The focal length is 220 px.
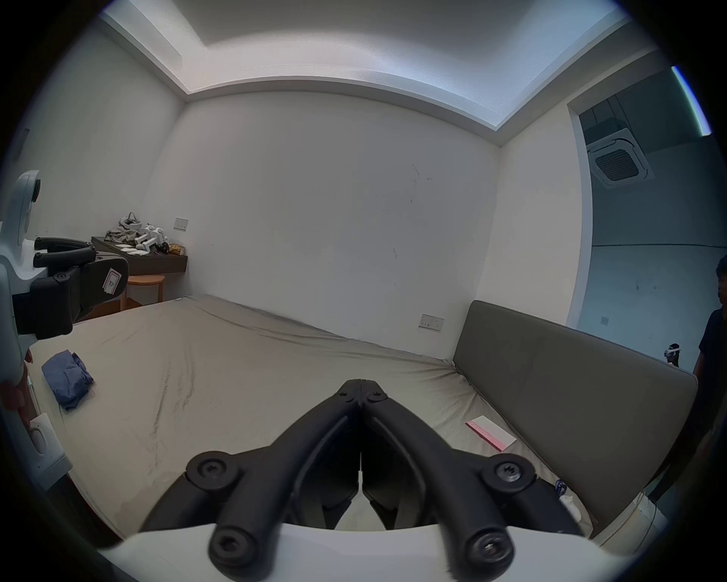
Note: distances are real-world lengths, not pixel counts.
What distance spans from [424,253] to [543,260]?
2.535ft

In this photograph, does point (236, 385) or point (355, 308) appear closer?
point (236, 385)

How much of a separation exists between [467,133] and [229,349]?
2.200 metres

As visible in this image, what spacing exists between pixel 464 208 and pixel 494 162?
1.912ft

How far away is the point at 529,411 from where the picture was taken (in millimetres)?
625

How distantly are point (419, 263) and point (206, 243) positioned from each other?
5.365ft

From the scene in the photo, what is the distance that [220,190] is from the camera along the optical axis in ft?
4.367

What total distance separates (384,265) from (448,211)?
60.8 centimetres

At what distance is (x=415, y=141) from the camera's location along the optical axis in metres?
1.335

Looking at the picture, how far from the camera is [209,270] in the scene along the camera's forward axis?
54.92 inches

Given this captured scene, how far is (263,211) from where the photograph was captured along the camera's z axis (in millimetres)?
1365

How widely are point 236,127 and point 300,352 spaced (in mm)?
1893

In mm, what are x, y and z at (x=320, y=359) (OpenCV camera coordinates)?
(-215, 341, 1024)

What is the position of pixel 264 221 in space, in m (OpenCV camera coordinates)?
(-0.705, -0.496, 1.373)

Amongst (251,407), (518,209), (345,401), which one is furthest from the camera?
(518,209)

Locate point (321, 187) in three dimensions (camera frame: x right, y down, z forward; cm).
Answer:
(-29.1, -71.7, 136.1)

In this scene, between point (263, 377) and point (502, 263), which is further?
point (502, 263)

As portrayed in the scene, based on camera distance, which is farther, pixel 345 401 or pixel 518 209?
pixel 518 209

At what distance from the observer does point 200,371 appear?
592 millimetres

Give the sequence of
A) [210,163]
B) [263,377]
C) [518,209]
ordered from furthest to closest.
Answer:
[210,163] → [518,209] → [263,377]

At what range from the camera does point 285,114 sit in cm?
127.5

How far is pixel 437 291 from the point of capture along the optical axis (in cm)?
145.3

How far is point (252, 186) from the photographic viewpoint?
1341mm
